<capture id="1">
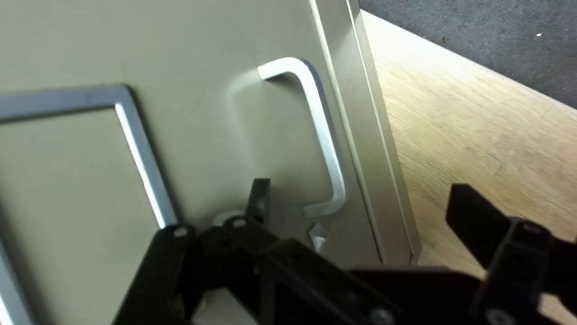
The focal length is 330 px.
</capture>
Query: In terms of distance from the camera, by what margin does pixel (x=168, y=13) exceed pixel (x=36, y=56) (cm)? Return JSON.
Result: {"estimate_cm": 4.5}
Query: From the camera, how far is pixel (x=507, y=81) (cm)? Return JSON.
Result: {"estimate_cm": 33.7}
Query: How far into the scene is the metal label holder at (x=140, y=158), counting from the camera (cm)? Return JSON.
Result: {"estimate_cm": 11.8}
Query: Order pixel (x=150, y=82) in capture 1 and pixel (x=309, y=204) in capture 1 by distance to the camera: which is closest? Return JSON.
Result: {"estimate": "pixel (x=150, y=82) in capture 1"}
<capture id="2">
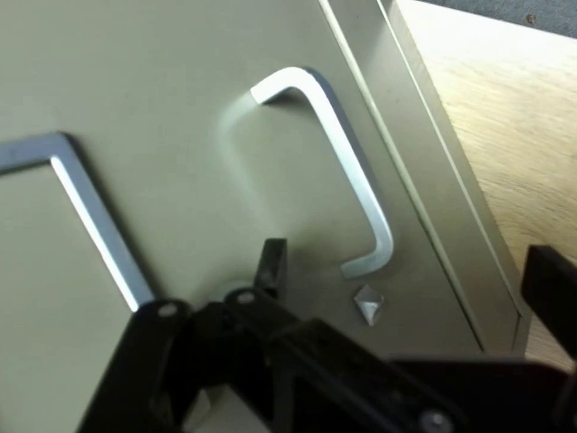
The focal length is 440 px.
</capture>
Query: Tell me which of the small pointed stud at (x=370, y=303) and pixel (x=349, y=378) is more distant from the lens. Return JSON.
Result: {"estimate": "small pointed stud at (x=370, y=303)"}
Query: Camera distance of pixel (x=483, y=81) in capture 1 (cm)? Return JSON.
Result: {"estimate_cm": 34.6}
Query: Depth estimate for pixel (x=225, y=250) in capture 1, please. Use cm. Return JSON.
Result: {"estimate_cm": 11.3}
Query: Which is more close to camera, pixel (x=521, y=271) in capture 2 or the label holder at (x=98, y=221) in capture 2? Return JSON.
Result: {"estimate": "label holder at (x=98, y=221) in capture 2"}
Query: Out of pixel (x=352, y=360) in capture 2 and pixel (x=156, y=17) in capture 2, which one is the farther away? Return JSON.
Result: {"estimate": "pixel (x=156, y=17) in capture 2"}
